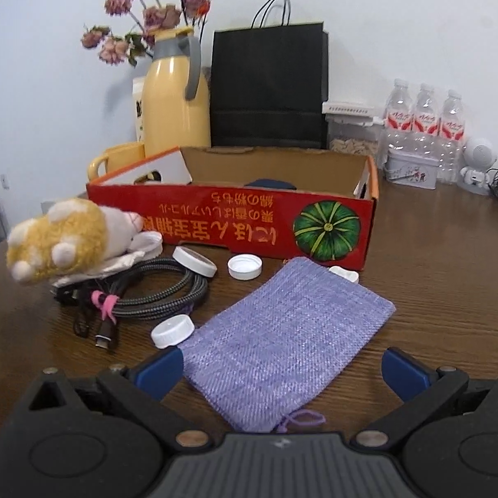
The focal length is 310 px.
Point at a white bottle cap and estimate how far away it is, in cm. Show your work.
Pixel: (190, 259)
Opposite edges: (174, 250), (215, 272)
Apparent size = √((215 − 174)² + (272 − 250)²) = 47 px
Actual size ≈ 3.9 cm
Depth = focal length × actual size ÷ apparent size = 310 × 3.9 ÷ 47 = 25.7 cm
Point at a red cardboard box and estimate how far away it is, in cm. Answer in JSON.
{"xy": [323, 222], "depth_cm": 26.1}
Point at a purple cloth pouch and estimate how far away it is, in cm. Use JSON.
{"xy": [265, 355], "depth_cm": 18.4}
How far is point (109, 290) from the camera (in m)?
0.22
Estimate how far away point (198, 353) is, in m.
0.18
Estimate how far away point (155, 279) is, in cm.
26.2
